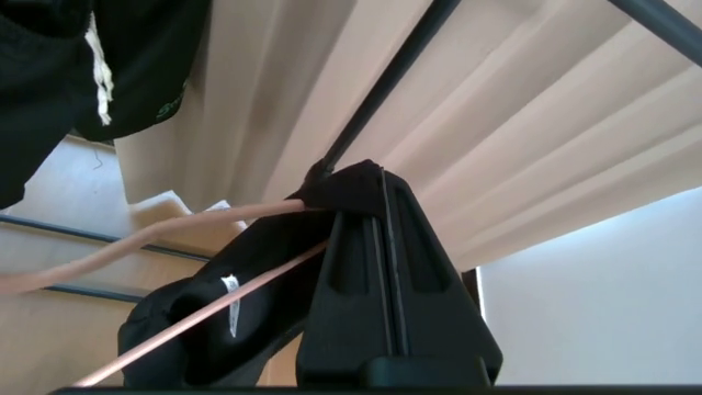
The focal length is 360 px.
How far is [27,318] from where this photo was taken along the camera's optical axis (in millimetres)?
918

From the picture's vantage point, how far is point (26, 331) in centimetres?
90.5

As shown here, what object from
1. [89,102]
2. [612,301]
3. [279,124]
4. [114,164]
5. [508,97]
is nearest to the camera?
[89,102]

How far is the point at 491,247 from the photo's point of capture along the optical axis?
53.06 inches

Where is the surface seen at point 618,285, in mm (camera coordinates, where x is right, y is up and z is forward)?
(776, -261, 1004)

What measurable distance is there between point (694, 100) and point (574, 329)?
0.728 metres

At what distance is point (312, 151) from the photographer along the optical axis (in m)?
0.921

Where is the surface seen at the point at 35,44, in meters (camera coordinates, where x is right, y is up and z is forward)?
(-0.282, 0.136, 0.317)

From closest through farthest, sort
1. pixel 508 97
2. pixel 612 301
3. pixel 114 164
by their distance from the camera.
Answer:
pixel 508 97 < pixel 612 301 < pixel 114 164

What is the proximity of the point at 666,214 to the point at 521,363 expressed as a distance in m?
0.654

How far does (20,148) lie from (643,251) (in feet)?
4.422

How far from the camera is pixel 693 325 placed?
83.6 cm

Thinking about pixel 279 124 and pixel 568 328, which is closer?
pixel 279 124

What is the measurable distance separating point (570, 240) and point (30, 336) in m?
1.601

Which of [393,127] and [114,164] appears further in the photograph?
[114,164]

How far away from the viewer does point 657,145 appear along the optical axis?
31.09 inches

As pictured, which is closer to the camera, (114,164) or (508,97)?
(508,97)

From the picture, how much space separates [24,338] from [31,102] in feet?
2.788

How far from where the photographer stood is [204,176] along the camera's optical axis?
101.1 cm

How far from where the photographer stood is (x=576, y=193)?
98.5 cm

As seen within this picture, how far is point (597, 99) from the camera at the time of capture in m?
0.685

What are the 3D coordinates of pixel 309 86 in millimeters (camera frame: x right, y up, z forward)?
(-74, 212, 689)

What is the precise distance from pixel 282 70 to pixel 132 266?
78.9 cm
